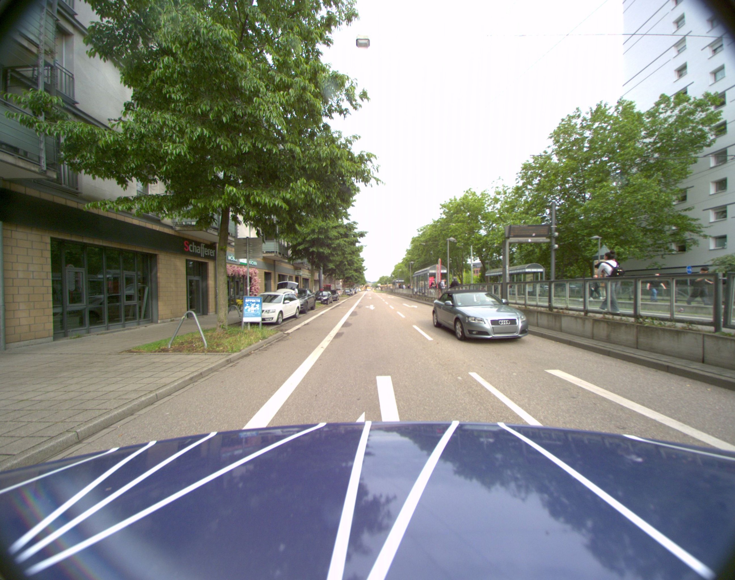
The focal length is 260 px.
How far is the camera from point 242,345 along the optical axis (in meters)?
7.29

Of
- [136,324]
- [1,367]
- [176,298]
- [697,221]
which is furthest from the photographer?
[697,221]

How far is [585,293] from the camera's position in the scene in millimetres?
6373

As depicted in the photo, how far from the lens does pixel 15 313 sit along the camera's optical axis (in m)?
6.53

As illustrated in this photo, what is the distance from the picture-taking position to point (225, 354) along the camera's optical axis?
659 centimetres

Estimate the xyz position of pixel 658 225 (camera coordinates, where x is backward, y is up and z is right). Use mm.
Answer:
(-28492, 7389, 31958)

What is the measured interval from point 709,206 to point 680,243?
425 cm

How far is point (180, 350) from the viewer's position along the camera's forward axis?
675 cm

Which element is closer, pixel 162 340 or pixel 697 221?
pixel 162 340

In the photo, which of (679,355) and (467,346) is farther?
(467,346)

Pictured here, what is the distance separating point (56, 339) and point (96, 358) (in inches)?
130

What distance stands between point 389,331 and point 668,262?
39352 mm

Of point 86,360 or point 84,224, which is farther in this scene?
point 84,224

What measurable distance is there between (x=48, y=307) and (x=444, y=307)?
1143 cm

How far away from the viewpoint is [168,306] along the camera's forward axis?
11.5m

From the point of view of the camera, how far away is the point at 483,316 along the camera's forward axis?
278 inches

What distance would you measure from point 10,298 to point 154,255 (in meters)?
4.66

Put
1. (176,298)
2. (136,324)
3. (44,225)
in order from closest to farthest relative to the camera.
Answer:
(44,225)
(136,324)
(176,298)

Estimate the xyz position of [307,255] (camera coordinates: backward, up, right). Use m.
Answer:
(-23.08, 3.30, -5.47)

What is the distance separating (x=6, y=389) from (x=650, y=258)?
161ft

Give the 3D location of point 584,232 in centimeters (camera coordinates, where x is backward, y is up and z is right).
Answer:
(-2763, 645, 2307)

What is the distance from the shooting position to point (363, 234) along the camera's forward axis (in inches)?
926

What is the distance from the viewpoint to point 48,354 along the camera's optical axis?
645cm
